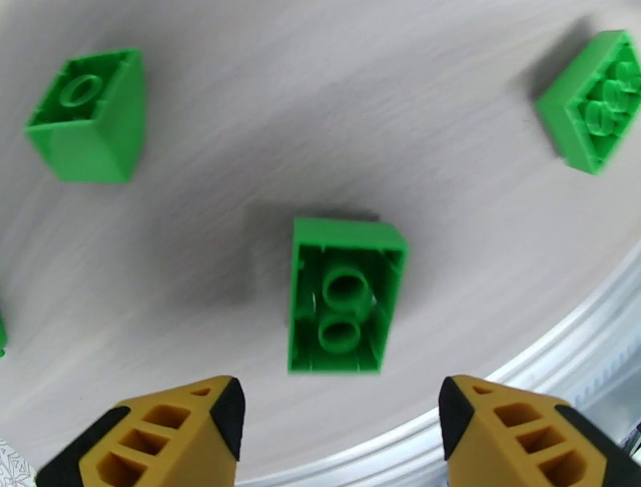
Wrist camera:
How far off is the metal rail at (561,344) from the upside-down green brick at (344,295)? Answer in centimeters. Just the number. 14.8
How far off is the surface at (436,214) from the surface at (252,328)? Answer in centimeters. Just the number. 7.7
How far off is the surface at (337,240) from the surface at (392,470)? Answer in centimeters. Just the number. 16.9
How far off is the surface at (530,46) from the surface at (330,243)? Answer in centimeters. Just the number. 10.6
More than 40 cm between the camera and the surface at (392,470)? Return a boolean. False
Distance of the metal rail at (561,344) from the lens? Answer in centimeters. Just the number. 15.0
